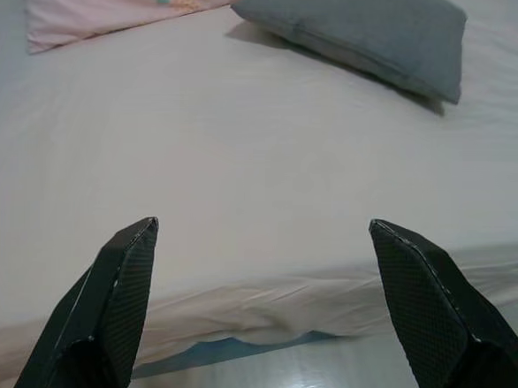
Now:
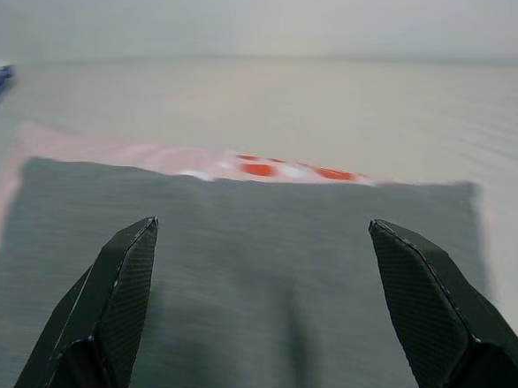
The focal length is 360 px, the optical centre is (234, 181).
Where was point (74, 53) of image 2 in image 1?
out of view
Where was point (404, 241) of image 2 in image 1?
on the gripper
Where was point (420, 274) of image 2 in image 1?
on the gripper
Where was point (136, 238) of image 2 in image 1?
on the gripper
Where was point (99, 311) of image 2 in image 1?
on the gripper
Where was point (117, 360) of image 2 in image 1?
on the gripper
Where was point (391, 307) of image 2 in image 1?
on the gripper
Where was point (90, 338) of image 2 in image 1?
on the gripper
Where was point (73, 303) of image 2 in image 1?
on the gripper
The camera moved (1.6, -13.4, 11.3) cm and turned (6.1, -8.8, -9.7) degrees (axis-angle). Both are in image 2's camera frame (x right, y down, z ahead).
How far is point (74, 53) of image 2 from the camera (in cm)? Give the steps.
Same point in image 1: out of view, so can't triangulate
Depth by eye ≈ 85.6 cm
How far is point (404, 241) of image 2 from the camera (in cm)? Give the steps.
Same point in image 1: it moves with the camera, so can't triangulate
Depth by eye ≈ 9.2 cm
